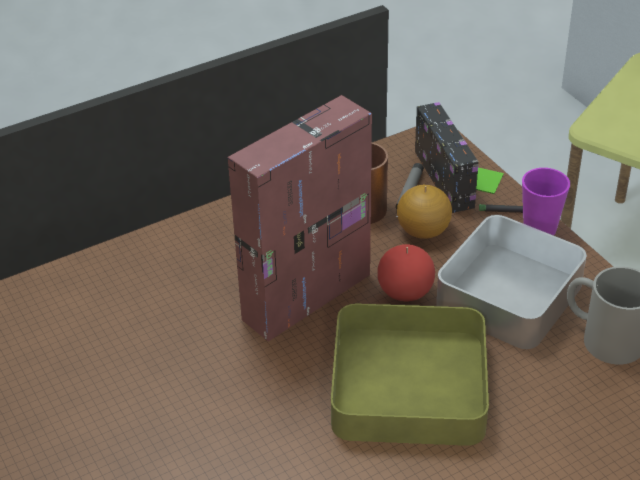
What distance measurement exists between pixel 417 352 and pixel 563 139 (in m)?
1.969

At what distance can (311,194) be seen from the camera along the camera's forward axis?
160.6 cm

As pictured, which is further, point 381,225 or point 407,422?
point 381,225

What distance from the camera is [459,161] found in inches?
72.87

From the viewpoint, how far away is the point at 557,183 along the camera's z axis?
1.839 metres

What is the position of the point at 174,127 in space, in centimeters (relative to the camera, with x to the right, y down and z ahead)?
(-24.3, -18.8, 206.0)

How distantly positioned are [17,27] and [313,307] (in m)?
2.610

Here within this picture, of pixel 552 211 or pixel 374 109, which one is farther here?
pixel 374 109

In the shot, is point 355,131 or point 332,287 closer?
point 355,131

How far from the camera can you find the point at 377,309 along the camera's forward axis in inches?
66.44

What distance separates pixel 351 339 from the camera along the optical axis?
170.0 cm

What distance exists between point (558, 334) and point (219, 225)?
54.1cm

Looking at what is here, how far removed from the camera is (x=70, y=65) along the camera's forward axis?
3.851 meters

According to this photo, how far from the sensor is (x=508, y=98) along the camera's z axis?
3672 mm

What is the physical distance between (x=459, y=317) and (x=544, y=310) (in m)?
0.115

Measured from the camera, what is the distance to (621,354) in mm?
1647

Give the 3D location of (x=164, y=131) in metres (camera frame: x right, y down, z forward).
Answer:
(-0.259, -0.181, 2.054)
